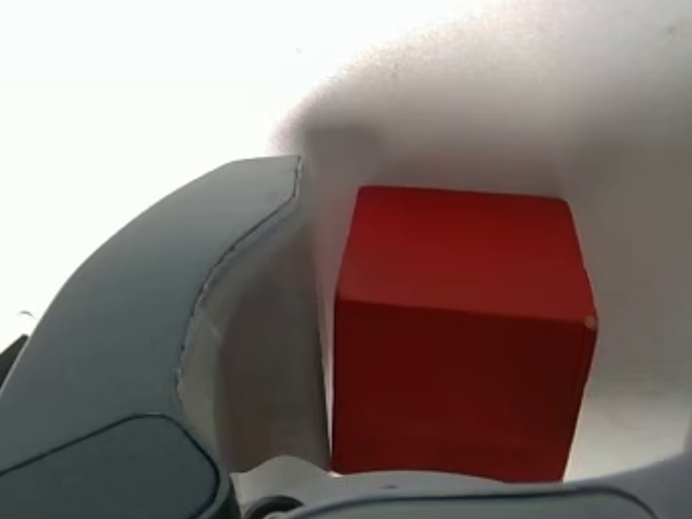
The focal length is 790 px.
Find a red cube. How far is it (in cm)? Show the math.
Location: (463, 332)
Edges: (335, 327), (594, 341)
Span in the image = √((594 − 335)² + (341 − 327)²) = 259 px
Real span ≈ 4.0 cm
Depth = focal length × real span / span in the image = 790 × 4.0 / 259 = 12.2 cm
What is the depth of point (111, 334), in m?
0.086
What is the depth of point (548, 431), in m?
0.127
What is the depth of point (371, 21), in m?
0.140
